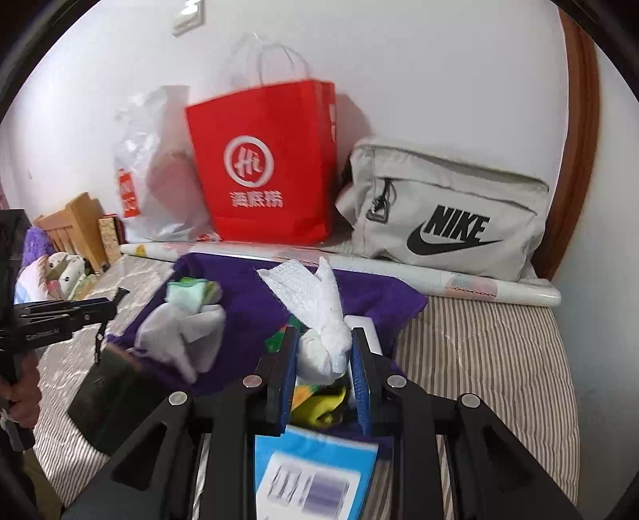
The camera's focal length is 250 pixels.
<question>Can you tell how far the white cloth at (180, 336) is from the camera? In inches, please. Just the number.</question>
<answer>9.5</answer>
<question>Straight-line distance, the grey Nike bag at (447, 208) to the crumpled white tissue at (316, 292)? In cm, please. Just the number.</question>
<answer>24.4</answer>
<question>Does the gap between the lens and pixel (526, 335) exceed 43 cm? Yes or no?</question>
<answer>No.</answer>
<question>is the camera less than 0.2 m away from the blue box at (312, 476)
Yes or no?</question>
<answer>Yes.</answer>
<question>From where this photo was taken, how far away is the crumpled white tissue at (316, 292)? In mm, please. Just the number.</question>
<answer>147</answer>
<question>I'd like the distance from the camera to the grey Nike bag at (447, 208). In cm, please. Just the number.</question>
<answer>29.3</answer>
